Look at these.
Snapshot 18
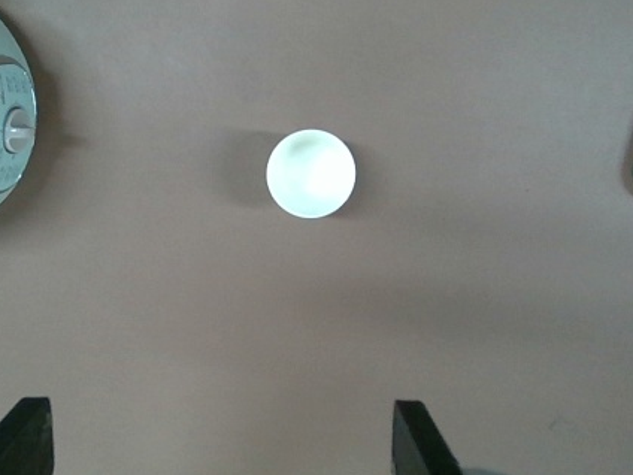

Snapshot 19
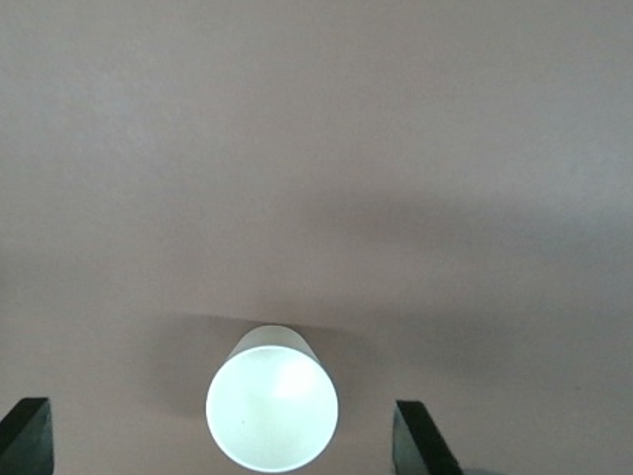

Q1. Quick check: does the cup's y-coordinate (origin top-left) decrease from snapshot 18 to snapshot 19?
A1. no

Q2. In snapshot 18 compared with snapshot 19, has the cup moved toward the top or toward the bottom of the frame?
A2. toward the top

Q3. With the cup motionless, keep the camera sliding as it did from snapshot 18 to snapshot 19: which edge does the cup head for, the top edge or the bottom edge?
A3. the bottom edge

